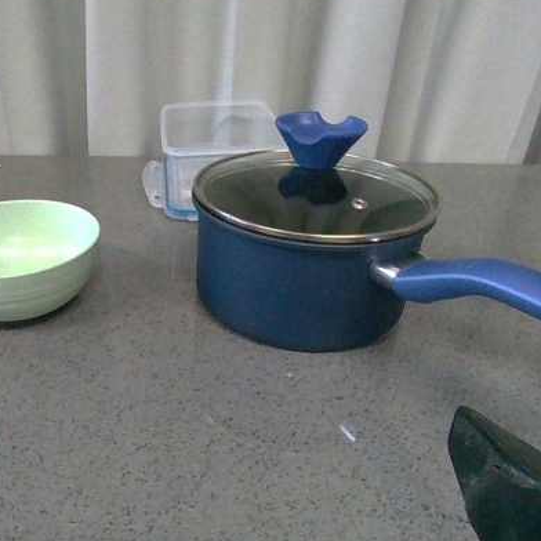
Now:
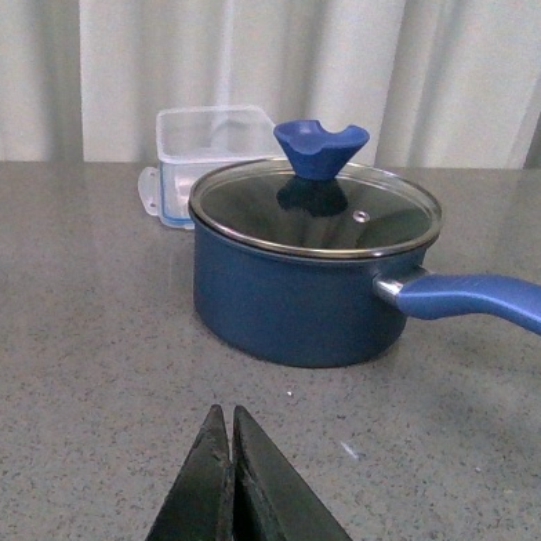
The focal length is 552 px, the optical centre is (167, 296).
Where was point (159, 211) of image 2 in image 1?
[163, 203]
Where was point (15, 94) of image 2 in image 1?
[22, 89]
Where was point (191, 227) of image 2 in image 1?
[194, 218]
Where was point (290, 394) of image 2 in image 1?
[290, 376]
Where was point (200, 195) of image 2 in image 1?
[204, 184]
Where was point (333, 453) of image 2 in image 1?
[331, 431]
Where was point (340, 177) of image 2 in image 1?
[340, 168]
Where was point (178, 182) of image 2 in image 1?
[182, 175]
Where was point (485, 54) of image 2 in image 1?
[485, 50]
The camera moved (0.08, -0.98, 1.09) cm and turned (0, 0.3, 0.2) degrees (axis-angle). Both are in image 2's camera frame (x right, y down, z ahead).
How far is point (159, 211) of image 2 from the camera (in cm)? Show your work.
In image 1: (163, 203)
Lens distortion: small
With the camera's turn undone = (163, 203) rotated by (0, -0.3, -0.2) degrees = (160, 203)
Shift in y = 203 - 211 = -8 px, too small to triangulate
Estimated depth ≈ 56.9 cm
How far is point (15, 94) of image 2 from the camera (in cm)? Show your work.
In image 1: (22, 89)
Lens distortion: small
With the camera's turn undone = (22, 89) rotated by (0, -0.3, -0.2) degrees = (18, 89)
Shift in y = 89 - 94 = -5 px, too small to triangulate
Estimated depth ≈ 69.5 cm
